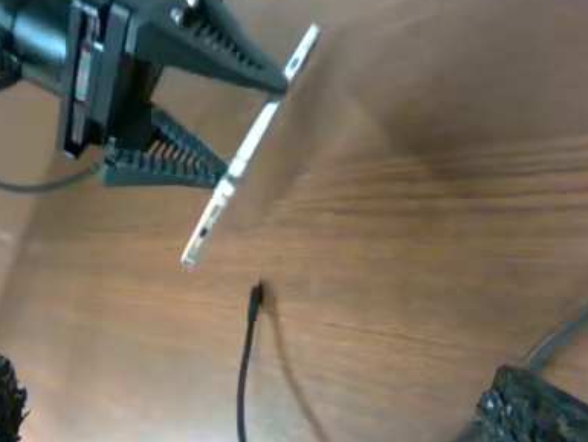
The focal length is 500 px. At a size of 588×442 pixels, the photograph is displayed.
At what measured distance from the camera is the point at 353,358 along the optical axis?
283 mm

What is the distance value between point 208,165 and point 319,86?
14.0 cm

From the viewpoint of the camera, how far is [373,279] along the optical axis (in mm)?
292

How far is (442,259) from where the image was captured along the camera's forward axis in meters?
0.265

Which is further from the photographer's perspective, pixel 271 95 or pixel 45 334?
pixel 45 334

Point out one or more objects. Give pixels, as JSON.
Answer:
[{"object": "phone", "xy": [248, 152]}]

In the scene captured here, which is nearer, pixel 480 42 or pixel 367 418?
pixel 367 418

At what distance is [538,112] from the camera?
0.836ft

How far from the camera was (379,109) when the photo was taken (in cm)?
33.3

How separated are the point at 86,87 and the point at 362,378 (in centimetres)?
20.8

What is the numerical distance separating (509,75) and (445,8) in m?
0.080

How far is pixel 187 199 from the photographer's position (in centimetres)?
47.8

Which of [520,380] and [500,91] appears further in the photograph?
[500,91]

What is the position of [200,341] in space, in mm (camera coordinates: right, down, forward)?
(-73, 94, 386)

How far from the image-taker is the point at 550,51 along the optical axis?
26.1 cm

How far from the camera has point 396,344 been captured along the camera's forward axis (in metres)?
0.268

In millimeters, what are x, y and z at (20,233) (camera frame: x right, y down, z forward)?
(-498, 23, 867)

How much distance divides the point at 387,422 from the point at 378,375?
23 mm
